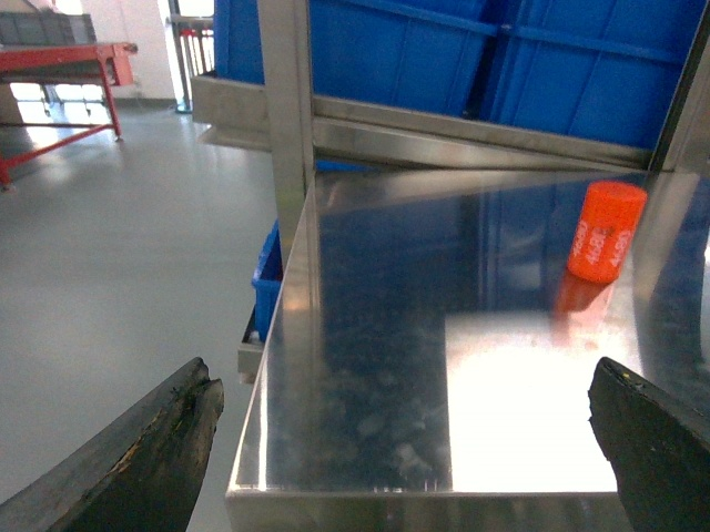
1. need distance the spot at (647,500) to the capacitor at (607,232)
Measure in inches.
14.1
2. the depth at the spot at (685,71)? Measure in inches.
26.1
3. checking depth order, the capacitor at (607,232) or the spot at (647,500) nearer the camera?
spot at (647,500)
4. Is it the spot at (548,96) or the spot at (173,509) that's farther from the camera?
spot at (548,96)
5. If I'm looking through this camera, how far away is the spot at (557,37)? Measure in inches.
26.9
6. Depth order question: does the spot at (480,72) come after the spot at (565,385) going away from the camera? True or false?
true
